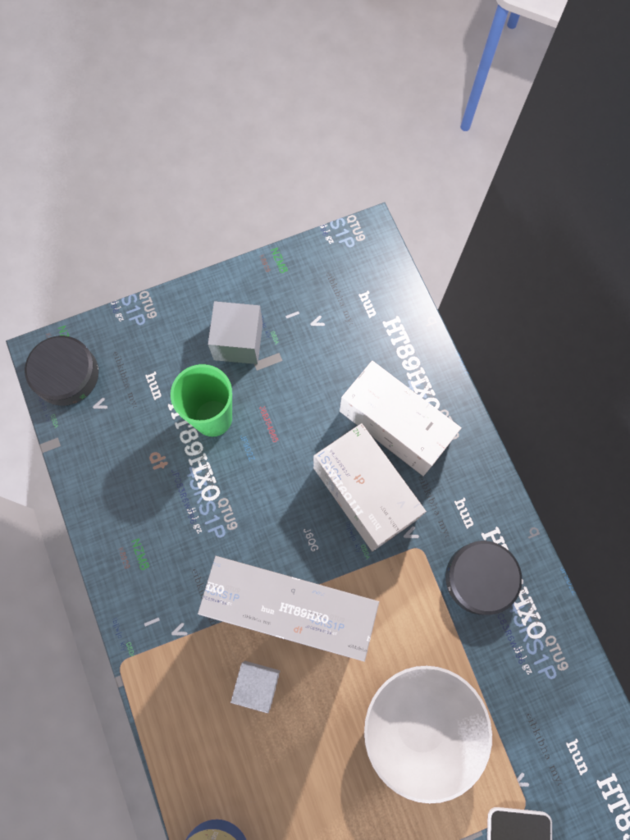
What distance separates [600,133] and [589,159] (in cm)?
4.2

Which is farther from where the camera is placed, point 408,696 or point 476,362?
point 476,362

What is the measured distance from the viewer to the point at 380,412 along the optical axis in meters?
0.87

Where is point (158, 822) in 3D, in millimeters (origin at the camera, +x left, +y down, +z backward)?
(341, 879, -1606)

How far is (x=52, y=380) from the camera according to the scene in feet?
2.99

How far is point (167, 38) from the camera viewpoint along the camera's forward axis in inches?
84.02

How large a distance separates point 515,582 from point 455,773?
21.9cm

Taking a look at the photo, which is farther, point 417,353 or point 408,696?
point 417,353

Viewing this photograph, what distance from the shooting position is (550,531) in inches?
56.77

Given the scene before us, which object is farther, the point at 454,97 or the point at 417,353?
the point at 454,97

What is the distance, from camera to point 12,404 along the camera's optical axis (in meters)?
1.85

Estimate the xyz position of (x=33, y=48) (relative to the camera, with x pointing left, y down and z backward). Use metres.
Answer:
(0.813, -1.071, -2.121)

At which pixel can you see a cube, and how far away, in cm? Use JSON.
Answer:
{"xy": [255, 687], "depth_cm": 81.3}

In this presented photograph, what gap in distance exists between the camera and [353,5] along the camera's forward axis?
2.17m

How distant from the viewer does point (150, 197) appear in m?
2.00

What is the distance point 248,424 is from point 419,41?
1.68 meters

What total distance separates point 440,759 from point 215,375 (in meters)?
0.51

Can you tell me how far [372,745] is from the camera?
2.648ft
